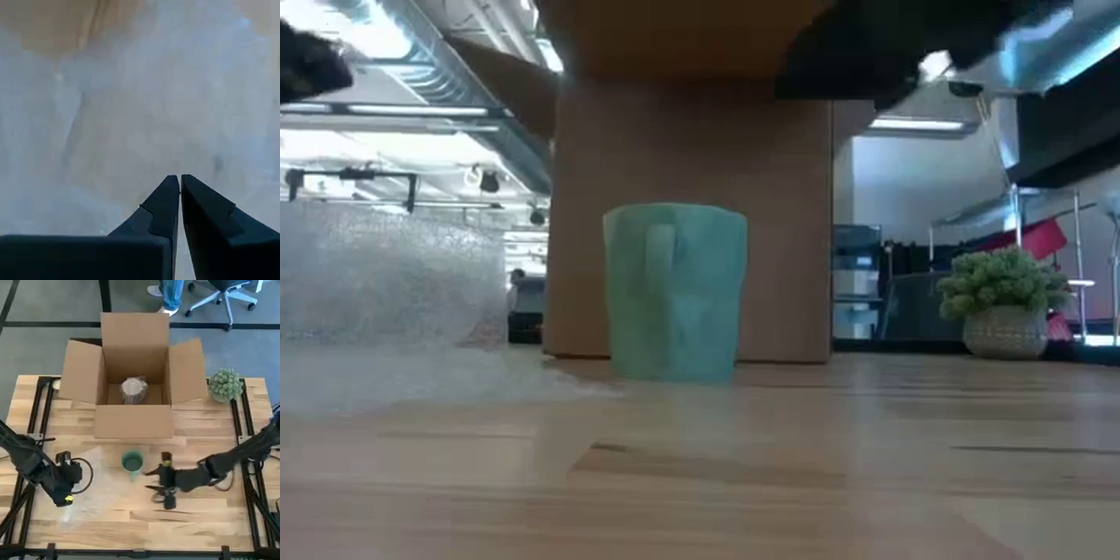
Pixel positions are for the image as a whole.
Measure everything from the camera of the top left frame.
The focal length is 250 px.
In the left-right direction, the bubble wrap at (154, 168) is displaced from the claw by 0.5 centimetres left.
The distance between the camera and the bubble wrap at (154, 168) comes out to 20.3 centimetres.
